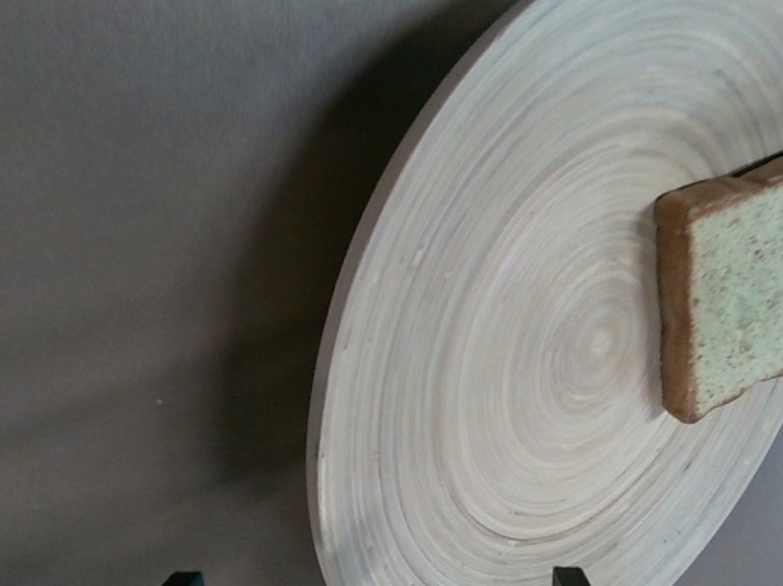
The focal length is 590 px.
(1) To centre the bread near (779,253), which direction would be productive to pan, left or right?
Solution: Right.
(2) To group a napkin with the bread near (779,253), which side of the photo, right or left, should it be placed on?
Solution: Right.
